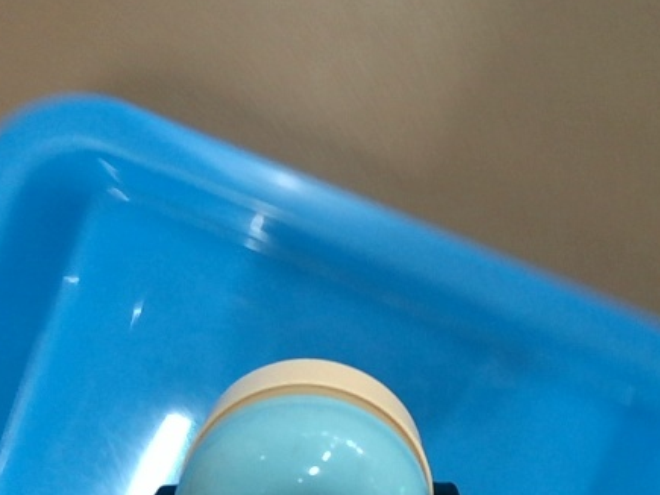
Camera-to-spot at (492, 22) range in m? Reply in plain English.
It's 0.192 m away.
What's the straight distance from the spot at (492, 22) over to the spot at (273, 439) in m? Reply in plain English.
Straight line: 0.148 m.
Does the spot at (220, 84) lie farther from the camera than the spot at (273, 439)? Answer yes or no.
Yes.
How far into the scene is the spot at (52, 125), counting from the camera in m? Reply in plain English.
The spot at (52, 125) sits about 0.165 m away.
